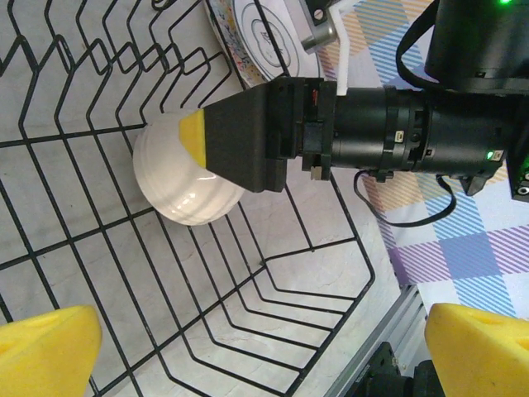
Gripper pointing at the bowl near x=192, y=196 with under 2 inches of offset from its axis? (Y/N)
N.

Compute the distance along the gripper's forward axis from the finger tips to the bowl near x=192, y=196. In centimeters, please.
Around 17.3 centimeters.

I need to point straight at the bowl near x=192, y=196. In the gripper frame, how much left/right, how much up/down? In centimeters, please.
Left: 5.6 centimeters, then down: 4.2 centimeters.

